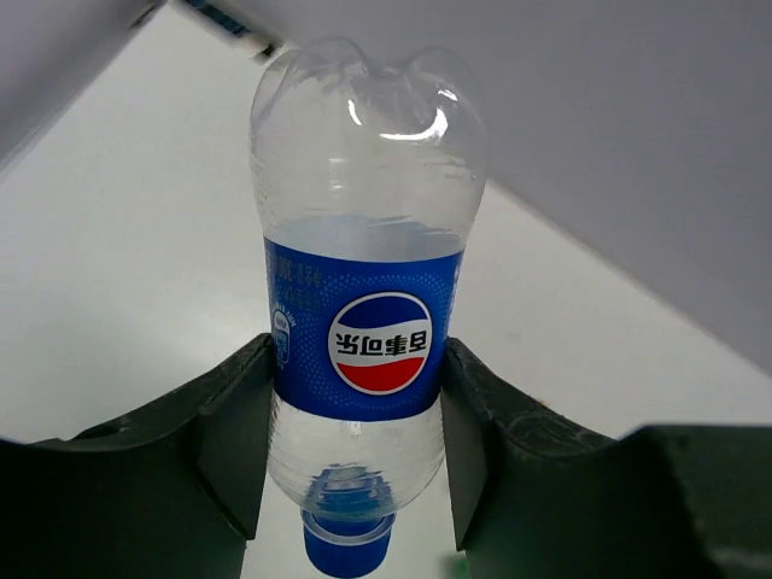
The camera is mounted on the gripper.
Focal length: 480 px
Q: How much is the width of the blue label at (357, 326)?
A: About 4.5 centimetres
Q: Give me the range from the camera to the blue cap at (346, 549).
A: About 14.0 centimetres
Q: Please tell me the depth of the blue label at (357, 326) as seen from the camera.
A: About 11.1 centimetres
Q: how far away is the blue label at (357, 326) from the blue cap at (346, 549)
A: About 7.5 centimetres
